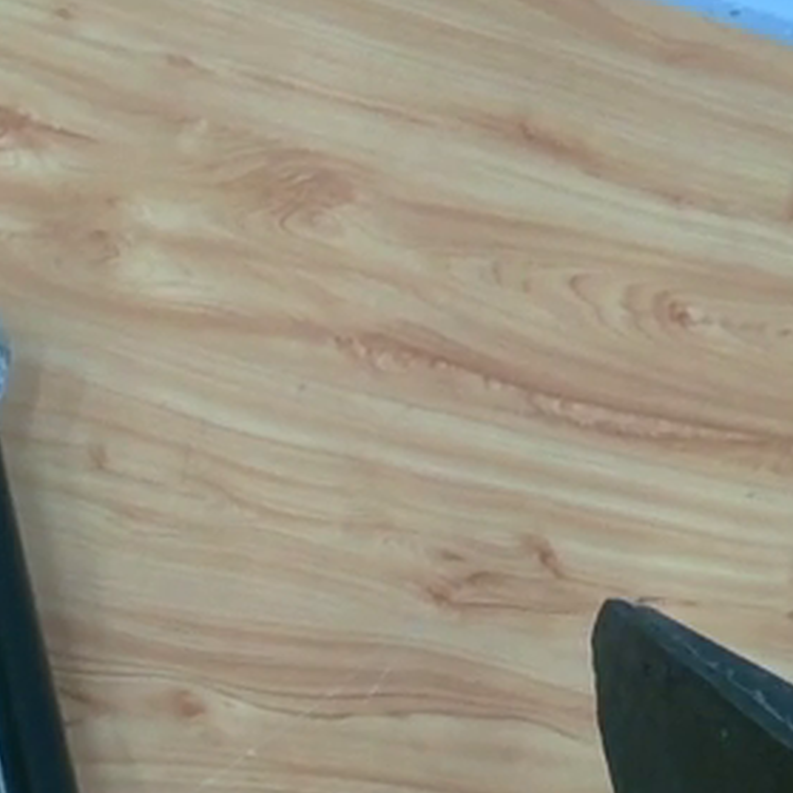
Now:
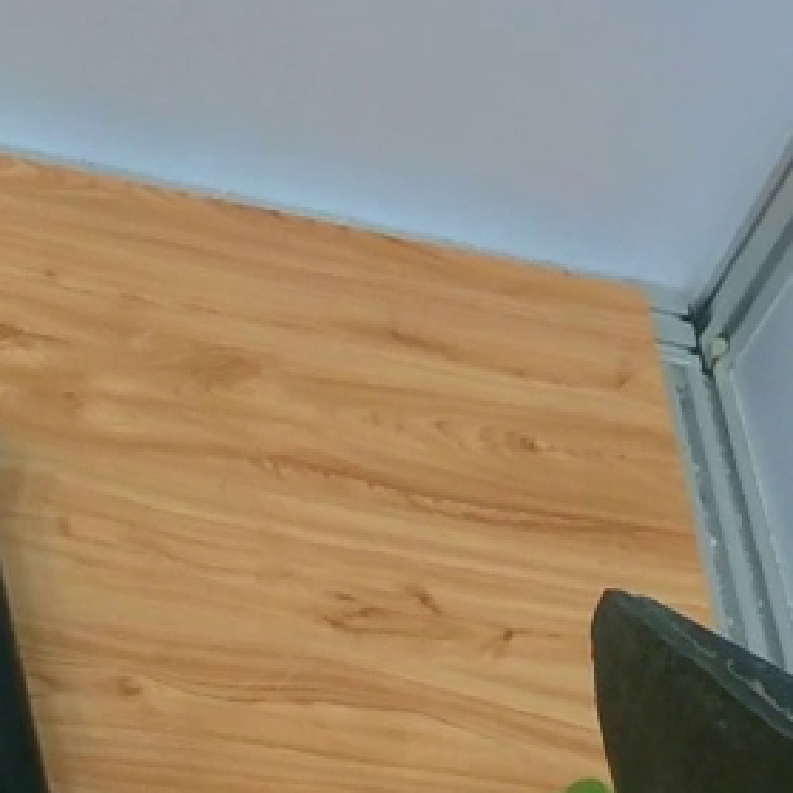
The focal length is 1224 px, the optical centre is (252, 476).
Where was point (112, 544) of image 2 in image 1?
[161, 483]
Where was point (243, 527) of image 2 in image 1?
[328, 452]
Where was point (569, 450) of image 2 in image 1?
[726, 322]
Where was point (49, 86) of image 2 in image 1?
out of view
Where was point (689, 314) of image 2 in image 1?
out of view
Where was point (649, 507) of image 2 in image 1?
out of view
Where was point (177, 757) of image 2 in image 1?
out of view
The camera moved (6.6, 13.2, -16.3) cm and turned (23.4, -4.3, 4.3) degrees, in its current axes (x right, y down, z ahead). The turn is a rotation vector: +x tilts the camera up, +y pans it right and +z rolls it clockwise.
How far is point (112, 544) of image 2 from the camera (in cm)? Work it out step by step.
Same point in image 1: (161, 483)
Lens distortion: small
Without the rotation = (161, 483) rotated by (-23.4, 4.3, -4.3) degrees = (271, 1017)
Parallax in y = 1017 − 544 = 473 px
Pixels from centre = 1017 − 476 = 541 px
Depth = (focal length × move down − pixels from centre × move ahead) / parallax = (1224 × 13.2 − 541 × (-16.3)) / 473 = (16156.8 − (-8818.3)) / 473 = 24975.1 / 473 = 52.8 cm
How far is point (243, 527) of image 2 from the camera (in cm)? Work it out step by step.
Same point in image 1: (328, 452)
Lens distortion: small
Without the rotation = (328, 452) rotated by (-23.4, 4.3, -4.3) degrees = (450, 969)
Parallax in y = 969 − 527 = 442 px
Pixels from centre = 969 − 476 = 493 px
Depth = (focal length × move down − pixels from centre × move ahead) / parallax = (1224 × 13.2 − 493 × (-16.3)) / 442 = (16156.8 − (-8035.9)) / 442 = 24192.7 / 442 = 54.7 cm
